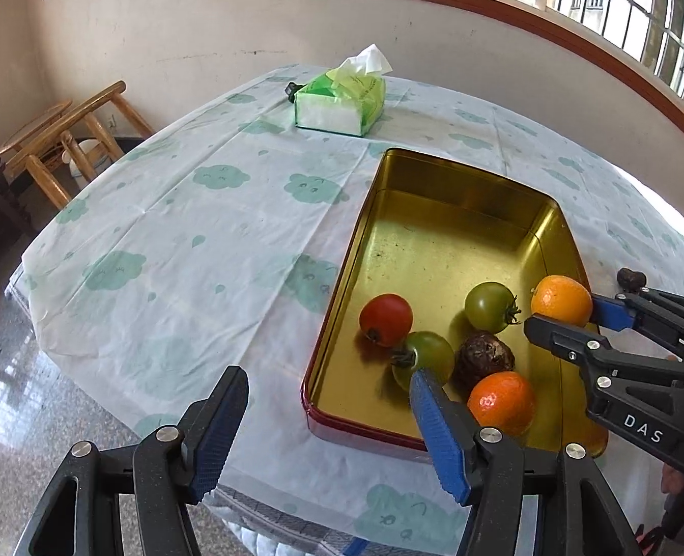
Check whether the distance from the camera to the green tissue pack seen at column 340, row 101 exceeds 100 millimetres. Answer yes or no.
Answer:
Yes
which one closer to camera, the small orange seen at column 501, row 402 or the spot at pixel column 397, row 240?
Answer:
Between the small orange seen at column 501, row 402 and the spot at pixel column 397, row 240, the one closer to the camera is the small orange seen at column 501, row 402.
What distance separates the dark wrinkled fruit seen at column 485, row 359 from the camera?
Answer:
Along the camera's viewing axis, the dark wrinkled fruit seen at column 485, row 359 is 167 millimetres out.
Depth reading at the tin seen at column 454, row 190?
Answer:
As far as I can tell, the tin seen at column 454, row 190 is 276 millimetres from the camera.
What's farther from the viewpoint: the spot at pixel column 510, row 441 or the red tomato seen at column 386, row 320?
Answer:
Of the pair the spot at pixel column 510, row 441 and the red tomato seen at column 386, row 320, the one farther out is the red tomato seen at column 386, row 320.
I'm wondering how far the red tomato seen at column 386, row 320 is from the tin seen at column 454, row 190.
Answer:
The estimated distance from the red tomato seen at column 386, row 320 to the tin seen at column 454, row 190 is 166 millimetres.
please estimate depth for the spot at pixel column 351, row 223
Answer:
The distance between the lens and the spot at pixel column 351, row 223 is 266 millimetres.
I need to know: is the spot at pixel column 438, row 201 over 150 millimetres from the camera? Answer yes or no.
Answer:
Yes
